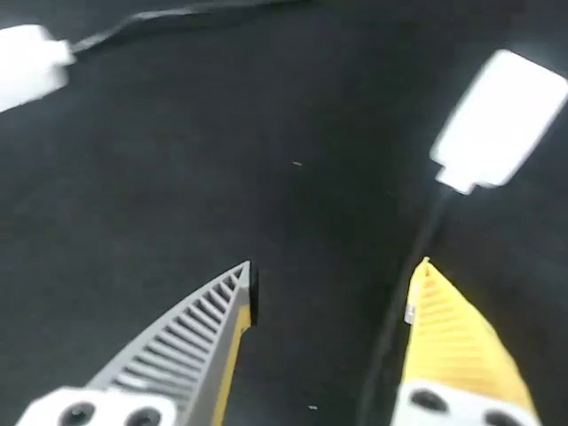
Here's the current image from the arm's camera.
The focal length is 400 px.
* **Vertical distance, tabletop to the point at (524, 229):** 0.0 in
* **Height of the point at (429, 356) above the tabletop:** 3.5 in
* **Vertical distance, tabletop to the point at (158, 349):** 3.7 in
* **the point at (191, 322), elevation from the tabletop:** 3.3 in
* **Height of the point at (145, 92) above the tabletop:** 0.0 in
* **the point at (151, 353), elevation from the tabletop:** 3.6 in
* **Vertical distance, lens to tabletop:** 7.2 in
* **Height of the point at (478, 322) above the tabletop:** 3.2 in
